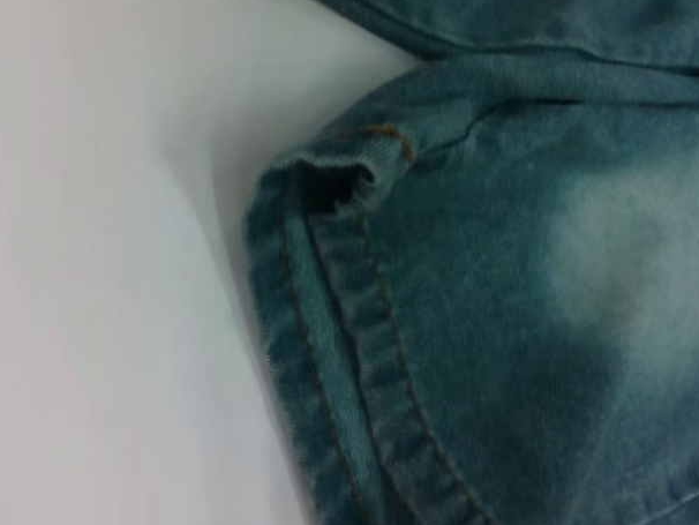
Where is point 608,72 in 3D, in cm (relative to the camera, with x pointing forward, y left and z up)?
(24.5, -8.9, 6.5)

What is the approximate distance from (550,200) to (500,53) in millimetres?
52

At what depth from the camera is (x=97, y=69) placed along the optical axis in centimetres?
16.0

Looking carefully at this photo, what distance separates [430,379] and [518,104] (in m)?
0.093

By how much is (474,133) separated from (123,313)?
11.9 cm

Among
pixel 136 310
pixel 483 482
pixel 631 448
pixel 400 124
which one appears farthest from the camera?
pixel 631 448

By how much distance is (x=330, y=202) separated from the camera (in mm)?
189

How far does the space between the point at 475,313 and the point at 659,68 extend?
0.130m

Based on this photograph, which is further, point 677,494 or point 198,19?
point 677,494

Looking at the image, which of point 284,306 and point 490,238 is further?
point 490,238

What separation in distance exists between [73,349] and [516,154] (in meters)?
0.147

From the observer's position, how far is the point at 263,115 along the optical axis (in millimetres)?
185

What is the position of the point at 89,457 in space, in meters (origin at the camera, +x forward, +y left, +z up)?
(0.149, 0.055, -0.041)

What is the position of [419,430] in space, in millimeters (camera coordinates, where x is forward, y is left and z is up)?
(202, -20, -48)

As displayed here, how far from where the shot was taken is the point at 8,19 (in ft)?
0.492

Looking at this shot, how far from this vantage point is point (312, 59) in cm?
19.7

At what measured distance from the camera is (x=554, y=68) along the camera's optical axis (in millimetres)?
229

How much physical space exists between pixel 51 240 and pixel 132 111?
36 mm

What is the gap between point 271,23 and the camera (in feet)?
0.625

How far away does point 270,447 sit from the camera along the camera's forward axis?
0.575 ft

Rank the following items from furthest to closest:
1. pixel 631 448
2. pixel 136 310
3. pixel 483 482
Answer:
pixel 631 448 > pixel 483 482 > pixel 136 310

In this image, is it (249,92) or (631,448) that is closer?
(249,92)

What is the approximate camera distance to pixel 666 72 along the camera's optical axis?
273mm
